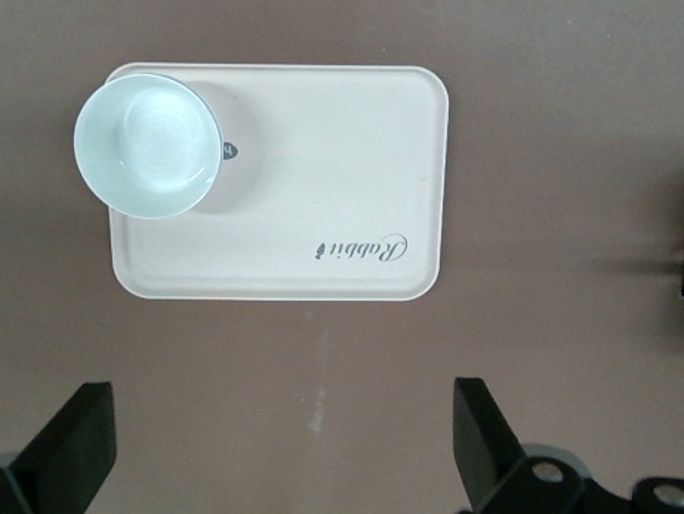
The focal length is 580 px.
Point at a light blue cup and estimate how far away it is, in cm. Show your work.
Position in the image: (148, 138)
Edges: (74, 146), (222, 146)
Apparent size = 222 − 74 = 148 px
Actual size ≈ 11.9 cm
Distance from the camera = focal length × actual size ÷ apparent size = 580 × 11.9 ÷ 148 = 46.6 cm
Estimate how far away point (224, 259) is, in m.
0.55
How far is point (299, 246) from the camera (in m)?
0.55
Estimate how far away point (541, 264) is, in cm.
55.3
